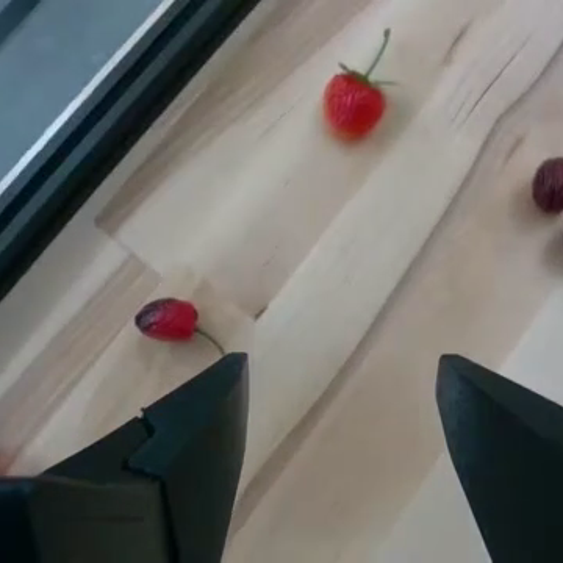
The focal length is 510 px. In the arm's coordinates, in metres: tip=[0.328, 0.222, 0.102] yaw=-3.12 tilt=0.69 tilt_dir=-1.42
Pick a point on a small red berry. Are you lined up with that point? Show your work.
Small red berry: at (168, 321)
Where the gripper would land if lowered straight down: (349, 413)
Error right in the image ≈ -0.068 m
Error up in the image ≈ 0.033 m
Image right, in the arm's axes = (cos(yaw), sin(yaw)) = (cos(-3.12), sin(-3.12)) = (-1.000, -0.022)
Image up, in the arm's axes = (-sin(yaw), cos(yaw)) = (0.022, -1.000)
Move = error right · image right + error up · image up = -0.068 · (-1.000, -0.022) + 0.033 · (0.022, -1.000) = (0.069, -0.032) m
Goal = tip + move = (0.328, 0.222) + (0.069, -0.032) = (0.397, 0.190) m
Length of the move = √(0.069² + (-0.032)²) = 0.076 m
Lined up (within 0.02 m)? 0.076 ≥ 0.02, so no
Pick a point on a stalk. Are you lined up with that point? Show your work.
Stalk: at (380, 55)
Where the gripper would land if lowered straight down: (349, 413)
Error right in the image ≈ 0.019 m
Error up in the image ≈ 0.153 m
Image right, in the arm's axes = (cos(yaw), sin(yaw)) = (cos(-3.12), sin(-3.12)) = (-1.000, -0.022)
Image up, in the arm's axes = (-sin(yaw), cos(yaw)) = (0.022, -1.000)
Move = error right · image right + error up · image up = 0.019 · (-1.000, -0.022) + 0.153 · (0.022, -1.000) = (-0.016, -0.153) m
Goal = tip + move = (0.328, 0.222) + (-0.016, -0.153) = (0.312, 0.069) m
Length of the move = √((-0.016)² + (-0.153)²) = 0.154 m
Lined up (within 0.02 m)? 0.154 ≥ 0.02, so no
